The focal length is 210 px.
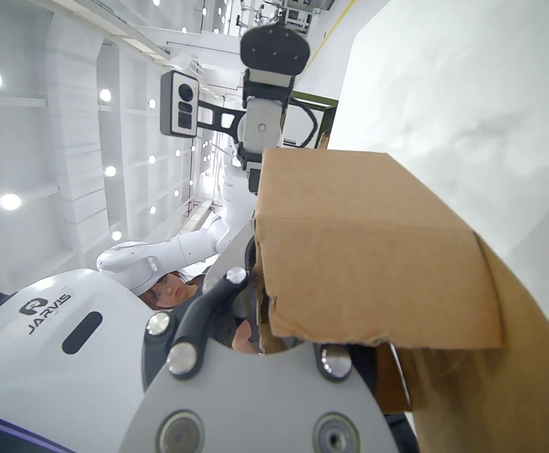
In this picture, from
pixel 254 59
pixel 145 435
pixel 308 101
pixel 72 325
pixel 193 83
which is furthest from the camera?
pixel 308 101

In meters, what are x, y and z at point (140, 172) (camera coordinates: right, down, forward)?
(-3.354, -1.183, 5.191)

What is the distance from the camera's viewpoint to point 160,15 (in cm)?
455.1

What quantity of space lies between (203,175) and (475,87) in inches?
290.31

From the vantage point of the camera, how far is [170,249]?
1.679ft

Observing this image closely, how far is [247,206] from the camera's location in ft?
1.473

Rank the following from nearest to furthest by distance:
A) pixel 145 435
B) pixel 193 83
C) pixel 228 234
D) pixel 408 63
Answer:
pixel 145 435, pixel 193 83, pixel 408 63, pixel 228 234

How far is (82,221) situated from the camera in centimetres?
388.6

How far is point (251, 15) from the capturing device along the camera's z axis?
4.490m

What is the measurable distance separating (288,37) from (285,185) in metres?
0.138

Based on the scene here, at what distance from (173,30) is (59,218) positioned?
5.100 metres

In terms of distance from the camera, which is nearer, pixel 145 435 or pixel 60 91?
pixel 145 435

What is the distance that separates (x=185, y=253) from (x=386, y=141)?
0.508 metres

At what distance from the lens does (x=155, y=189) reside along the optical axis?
588.7cm

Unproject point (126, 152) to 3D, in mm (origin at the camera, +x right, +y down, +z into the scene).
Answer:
(-3416, -1565, 4753)

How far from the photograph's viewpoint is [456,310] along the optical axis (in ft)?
0.195

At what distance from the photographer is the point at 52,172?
3.371 meters

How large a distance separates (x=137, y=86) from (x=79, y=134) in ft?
6.563

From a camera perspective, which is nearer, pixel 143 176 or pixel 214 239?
pixel 214 239

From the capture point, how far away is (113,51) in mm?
3879

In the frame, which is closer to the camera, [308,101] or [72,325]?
[72,325]

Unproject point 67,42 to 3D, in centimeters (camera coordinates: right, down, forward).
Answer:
(-338.4, -294.5, 296.1)

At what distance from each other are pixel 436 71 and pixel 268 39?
0.842ft
